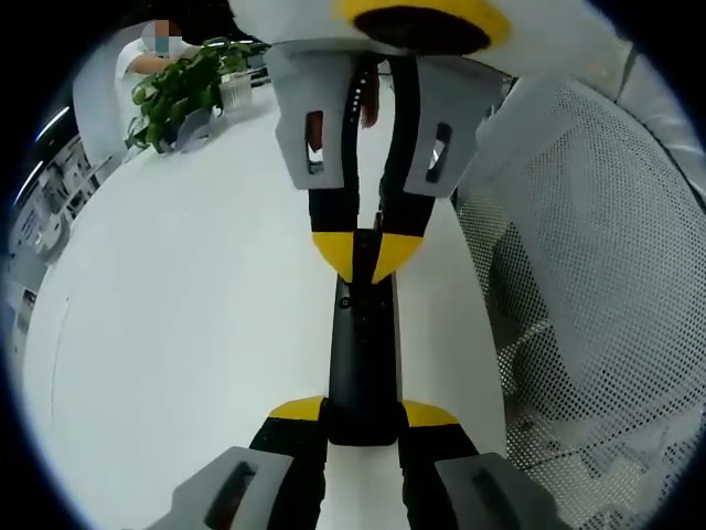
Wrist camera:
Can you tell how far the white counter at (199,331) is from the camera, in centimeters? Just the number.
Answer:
13.9
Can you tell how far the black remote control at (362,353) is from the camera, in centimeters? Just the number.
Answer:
13.3
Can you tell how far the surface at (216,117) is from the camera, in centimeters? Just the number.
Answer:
39.4
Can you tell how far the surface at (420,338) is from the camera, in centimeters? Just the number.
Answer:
14.7
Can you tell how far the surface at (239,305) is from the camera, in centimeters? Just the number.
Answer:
15.4
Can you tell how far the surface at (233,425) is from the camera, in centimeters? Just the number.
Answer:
10.8
